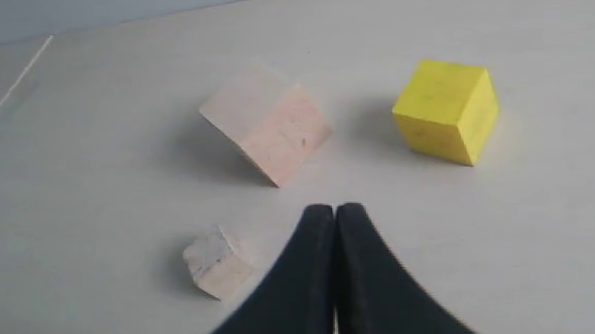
If this photo were rotated a full 360 degrees, would the yellow cube at (445, 110) end up to the left or right of the small cube at (264, 112)? Answer: right
If this photo were cropped to just its right half, would most of the yellow cube at (445, 110) survive the crop? Answer: yes
